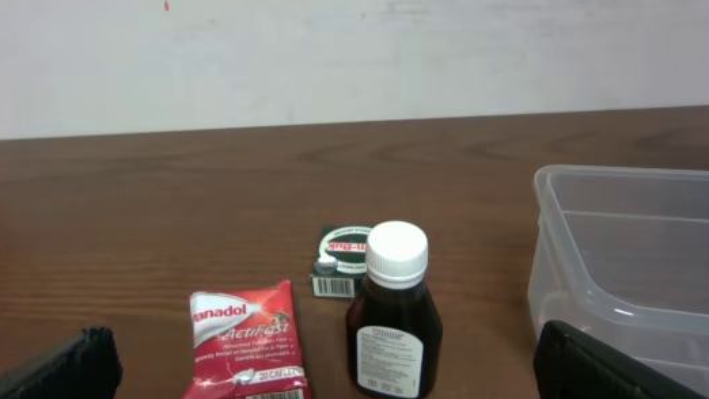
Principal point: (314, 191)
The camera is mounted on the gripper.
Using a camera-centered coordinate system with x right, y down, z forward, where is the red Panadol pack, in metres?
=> (-0.037, 0.108, 0.237)
